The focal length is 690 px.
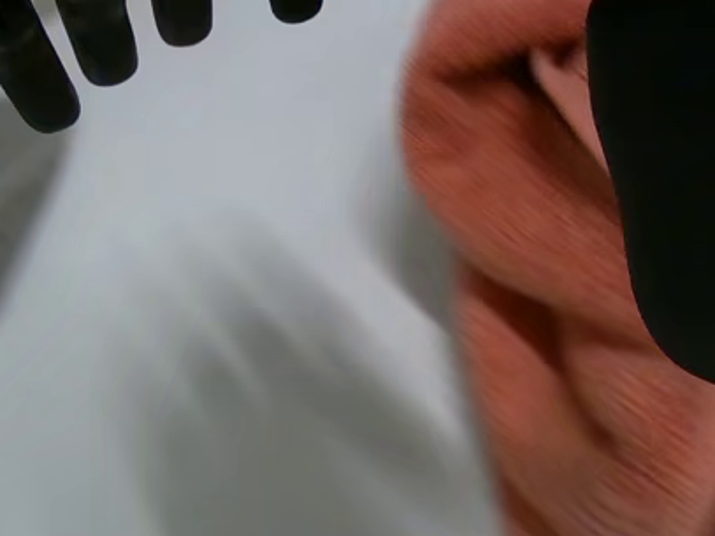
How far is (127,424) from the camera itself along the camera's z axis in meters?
0.271

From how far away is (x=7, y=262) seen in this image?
34.3 cm

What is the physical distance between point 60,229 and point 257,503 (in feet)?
0.639

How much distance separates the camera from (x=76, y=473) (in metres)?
0.261

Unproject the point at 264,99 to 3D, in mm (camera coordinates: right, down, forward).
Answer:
(-53, -96, 393)

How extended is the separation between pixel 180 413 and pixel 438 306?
11.2 centimetres

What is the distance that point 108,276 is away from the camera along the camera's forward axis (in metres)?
0.326

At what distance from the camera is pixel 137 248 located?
334 millimetres

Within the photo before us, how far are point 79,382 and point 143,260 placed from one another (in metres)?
0.067

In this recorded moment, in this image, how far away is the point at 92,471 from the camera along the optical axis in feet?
0.853

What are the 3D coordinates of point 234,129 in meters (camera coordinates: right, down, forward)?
(-0.068, -0.077, 0.381)

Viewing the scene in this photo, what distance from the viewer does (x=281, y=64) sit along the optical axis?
0.414 m

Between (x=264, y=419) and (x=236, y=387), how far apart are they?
0.020 m

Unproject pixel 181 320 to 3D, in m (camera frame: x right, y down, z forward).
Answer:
(-0.078, 0.023, 0.300)

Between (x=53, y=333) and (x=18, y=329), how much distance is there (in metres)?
0.021

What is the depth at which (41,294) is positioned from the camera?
1.072 ft

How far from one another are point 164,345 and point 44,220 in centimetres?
12.2

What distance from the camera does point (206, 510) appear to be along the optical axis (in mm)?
241
